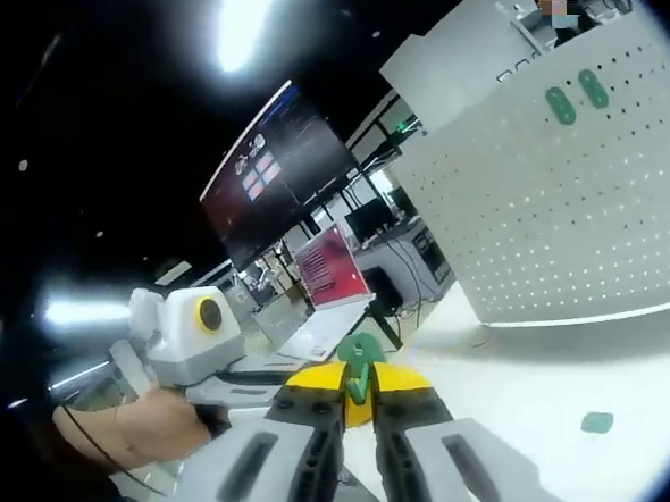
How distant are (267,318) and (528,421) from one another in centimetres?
434.2

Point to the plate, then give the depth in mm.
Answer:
(545, 223), 221 mm

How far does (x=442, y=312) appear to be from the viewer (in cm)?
57.6

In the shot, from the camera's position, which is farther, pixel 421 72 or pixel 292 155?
pixel 421 72

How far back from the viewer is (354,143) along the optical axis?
14.763ft

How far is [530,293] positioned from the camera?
287mm

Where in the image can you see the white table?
(545, 392)

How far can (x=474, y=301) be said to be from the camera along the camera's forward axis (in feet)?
1.32

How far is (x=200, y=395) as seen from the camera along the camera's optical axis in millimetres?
112

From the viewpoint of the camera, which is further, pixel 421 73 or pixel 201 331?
pixel 421 73

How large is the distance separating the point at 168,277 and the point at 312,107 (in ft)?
20.13

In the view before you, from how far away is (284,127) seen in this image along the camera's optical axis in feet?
1.99

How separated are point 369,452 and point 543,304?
0.38 m

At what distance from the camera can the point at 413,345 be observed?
0.53 m

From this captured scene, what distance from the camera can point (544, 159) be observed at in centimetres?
18.5

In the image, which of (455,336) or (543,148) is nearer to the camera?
(543,148)

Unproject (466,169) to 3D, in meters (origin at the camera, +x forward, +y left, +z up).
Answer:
(0.285, -0.180, 0.114)

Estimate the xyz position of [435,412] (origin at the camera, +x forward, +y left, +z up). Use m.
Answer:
(0.058, -0.030, -0.051)

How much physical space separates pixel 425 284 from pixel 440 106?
2058 mm
